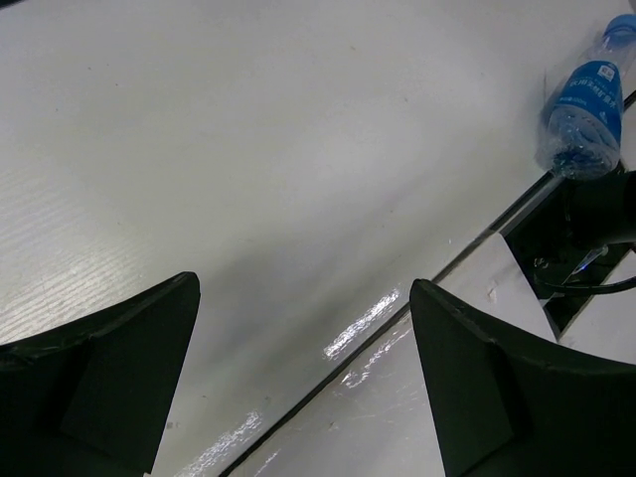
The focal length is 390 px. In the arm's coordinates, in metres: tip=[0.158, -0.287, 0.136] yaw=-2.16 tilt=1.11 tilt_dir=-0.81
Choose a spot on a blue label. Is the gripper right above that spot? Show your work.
Blue label: pixel (592, 88)
Going straight down, the gripper lands at: (236, 297)
Offset right in the picture ≈ 0.316 m
Offset up in the picture ≈ 0.200 m
Picture right, in the arm's axes = (cos(yaw), sin(yaw)) = (cos(-2.16), sin(-2.16)) = (-0.556, -0.831)
Picture up, in the arm's axes = (-sin(yaw), cos(yaw)) = (0.831, -0.556)
Move = offset right × picture right + offset up × picture up = 0.316 × (-0.556, -0.831) + 0.200 × (0.831, -0.556) = (-0.009, -0.374) m
Goal = tip + move = (0.158, -0.287) + (-0.009, -0.374) = (0.149, -0.661) m
Length of the move = √((-0.009)² + (-0.374)²) = 0.374 m
Lined up (within 0.02 m)? 0.374 ≥ 0.02, so no
